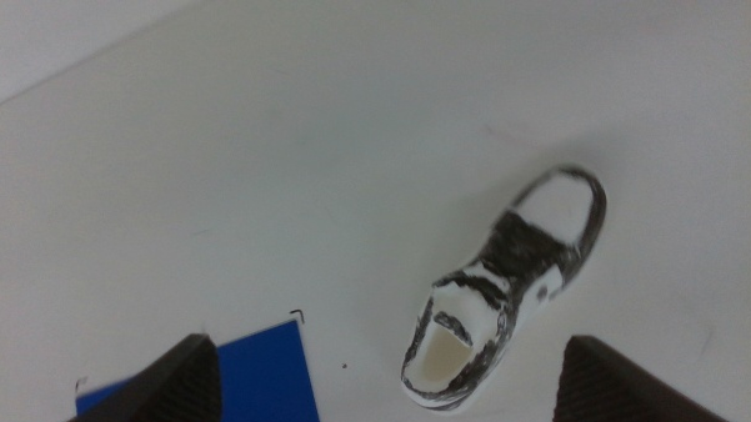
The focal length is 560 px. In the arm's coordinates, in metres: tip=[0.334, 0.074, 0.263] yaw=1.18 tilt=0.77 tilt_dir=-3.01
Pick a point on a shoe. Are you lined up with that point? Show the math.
Shoe: pixel (501, 294)
Going straight down, the gripper lands at: (552, 387)
Error right in the picture ≈ -0.012 m
Error up in the picture ≈ 0.046 m
Picture right, in the arm's axes = (cos(yaw), sin(yaw)) = (cos(1.18), sin(1.18)) = (0.381, 0.925)
Picture up, in the arm's axes = (-sin(yaw), cos(yaw)) = (-0.925, 0.381)
Move = error right * picture right + error up * picture up = -0.012 * (0.381, 0.925) + 0.046 * (-0.925, 0.381) = (-0.047, 0.006) m
Target = tip + move = (0.334, 0.074) + (-0.047, 0.006) = (0.287, 0.080) m
Length of the move = sqrt((-0.047)^2 + 0.006^2) = 0.047 m
Lined up (within 0.02 m)? 0.047 >= 0.02, so no
